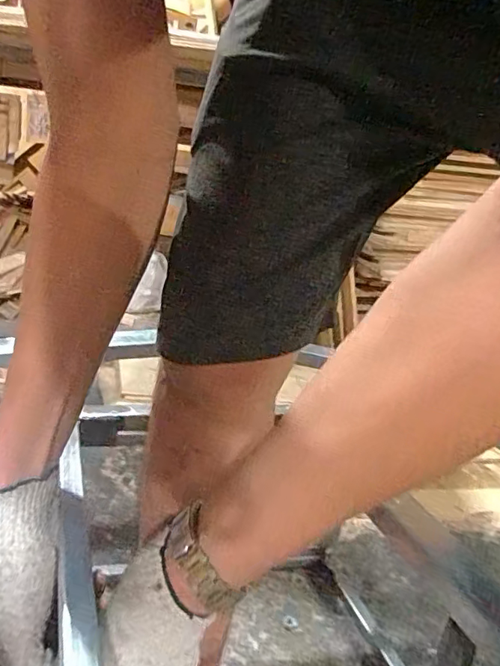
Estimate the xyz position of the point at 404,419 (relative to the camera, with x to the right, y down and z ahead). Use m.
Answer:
(0.066, 0.037, 0.241)

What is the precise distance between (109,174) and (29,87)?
0.852m

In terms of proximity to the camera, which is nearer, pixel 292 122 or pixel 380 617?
pixel 292 122

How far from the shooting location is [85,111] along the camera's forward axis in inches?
11.09

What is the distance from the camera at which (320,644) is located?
0.723 meters

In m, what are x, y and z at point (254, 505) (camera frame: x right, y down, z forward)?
(0.000, 0.090, 0.279)

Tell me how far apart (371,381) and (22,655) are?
0.257 meters

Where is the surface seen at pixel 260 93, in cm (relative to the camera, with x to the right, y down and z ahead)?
(0.6, -16.5, 33.2)

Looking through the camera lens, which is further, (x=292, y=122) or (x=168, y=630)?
(x=292, y=122)

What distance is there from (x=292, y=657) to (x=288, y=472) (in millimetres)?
549

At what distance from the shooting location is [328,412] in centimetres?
26.6

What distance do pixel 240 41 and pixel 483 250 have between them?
0.737 feet

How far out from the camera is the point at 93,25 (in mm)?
237

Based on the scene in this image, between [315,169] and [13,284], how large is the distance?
0.961 metres

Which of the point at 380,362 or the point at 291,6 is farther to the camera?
the point at 291,6

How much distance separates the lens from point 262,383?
0.383 meters

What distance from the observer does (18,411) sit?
1.029ft

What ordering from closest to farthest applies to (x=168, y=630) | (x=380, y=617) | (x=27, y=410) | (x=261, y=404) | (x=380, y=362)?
(x=380, y=362) < (x=168, y=630) < (x=27, y=410) < (x=261, y=404) < (x=380, y=617)

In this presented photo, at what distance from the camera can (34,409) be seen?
1.040 ft

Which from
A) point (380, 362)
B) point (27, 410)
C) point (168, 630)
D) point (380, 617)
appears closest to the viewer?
point (380, 362)

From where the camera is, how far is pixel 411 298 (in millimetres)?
254

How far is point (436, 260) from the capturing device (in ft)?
0.823

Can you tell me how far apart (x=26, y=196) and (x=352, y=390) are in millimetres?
2160
